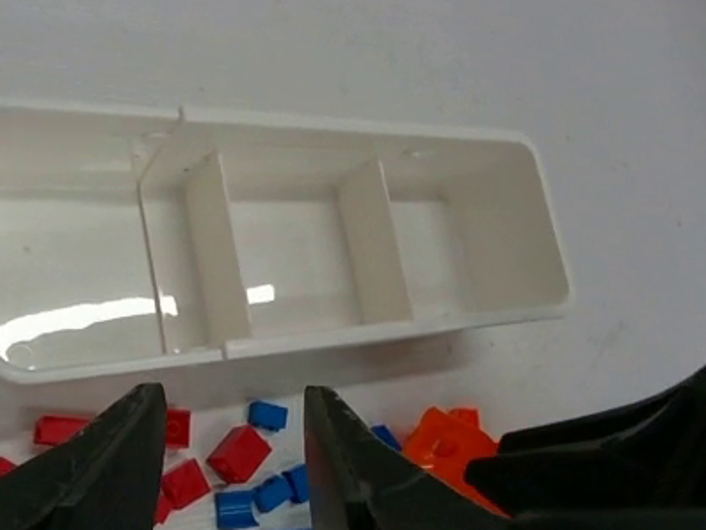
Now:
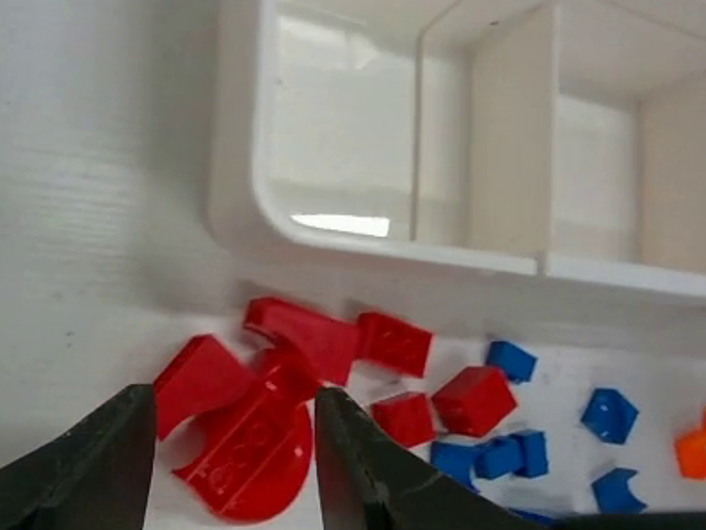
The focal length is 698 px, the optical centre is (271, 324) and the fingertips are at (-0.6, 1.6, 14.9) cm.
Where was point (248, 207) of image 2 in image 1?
out of view
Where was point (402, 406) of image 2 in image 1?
[178, 472]
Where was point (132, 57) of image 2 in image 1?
out of view
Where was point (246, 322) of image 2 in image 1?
[35, 439]
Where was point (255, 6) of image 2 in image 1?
out of view
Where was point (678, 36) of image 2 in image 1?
[328, 150]
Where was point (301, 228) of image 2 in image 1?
[32, 372]
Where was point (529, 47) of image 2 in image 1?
[210, 185]
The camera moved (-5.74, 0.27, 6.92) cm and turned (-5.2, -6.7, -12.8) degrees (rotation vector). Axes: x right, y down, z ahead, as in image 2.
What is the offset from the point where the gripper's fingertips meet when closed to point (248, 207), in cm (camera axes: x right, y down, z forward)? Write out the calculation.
Match in image 1: out of view, so can't triangulate
Estimated depth ≈ 16.0 cm
Right of the camera = (x - centre x) · depth / focal length = (248 - 271) · 16.0 / 698 = -0.5 cm
Down from the camera = (y - centre y) · depth / focal length = (207 - 324) · 16.0 / 698 = -2.7 cm
Offset = (right, down, depth) - fingertips = (-0.5, -2.7, 16.0) - (-0.6, 1.6, 14.9) = (0.1, -4.3, 1.1) cm
Between the fingers? no
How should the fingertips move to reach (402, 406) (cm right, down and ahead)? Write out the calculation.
Match in image 1: (178, 472)
Lens distortion: small
Corrected for the turn = (178, 472) rotated by (5.2, 6.7, 12.8) degrees = (238, 391)
Disparity in x = 238 - 402 = -164 px
Pixels from centre = 238 - 271 = -33 px
Depth = (focal length · move right - pixels from centre · move ahead) / disparity = (698 · (-5.74) - (-33) · 6.92) / (-164) = (-4006.52 - (-228.36)) / (-164) = -3778.16 / (-164) = 23.0 cm
Right of the camera = (x - centre x) · depth / focal length = (402 - 271) · 23.0 / 698 = 4.3 cm
Down from the camera = (y - centre y) · depth / focal length = (406 - 324) · 23.0 / 698 = 2.7 cm
Offset = (right, down, depth) - fingertips = (4.3, 2.7, 23.0) - (-0.6, 1.6, 14.9) = (4.9, 1.1, 8.1) cm
Between the fingers? no
